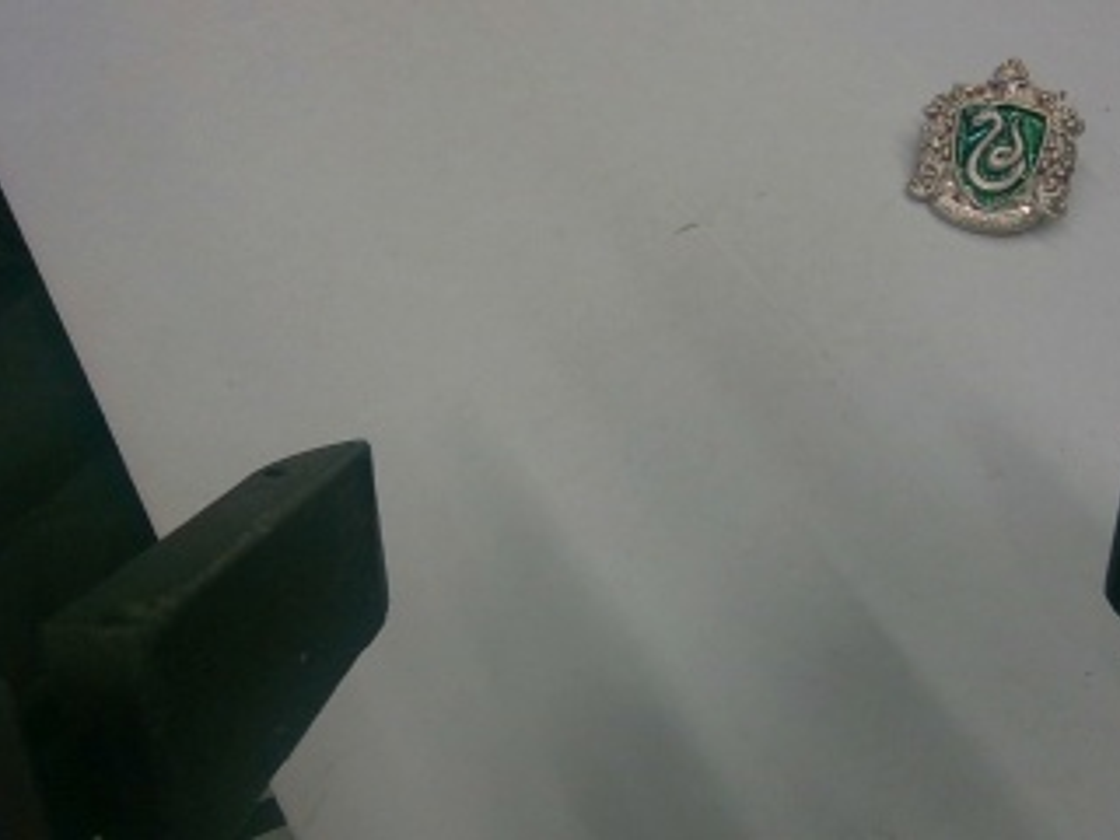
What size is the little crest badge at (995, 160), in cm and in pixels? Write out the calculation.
Physical span ~ 3.9 cm
Endpoints: (980, 228), (1018, 61)
Span in pixels = sqrt((1018 - 980)**2 + (228 - 61)**2) = 171 px
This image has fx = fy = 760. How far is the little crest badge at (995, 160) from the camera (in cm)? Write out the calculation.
Distance = focal length * physical span / span in pixels = 760 * 3.9 / 171 = 17.3 cm
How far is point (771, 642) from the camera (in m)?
0.130
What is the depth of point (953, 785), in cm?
12.0
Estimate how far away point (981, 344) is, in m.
0.154
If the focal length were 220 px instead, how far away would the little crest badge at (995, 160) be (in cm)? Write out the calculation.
Distance = focal length * physical span / span in pixels = 220 * 3.9 / 171 = 5.0 cm
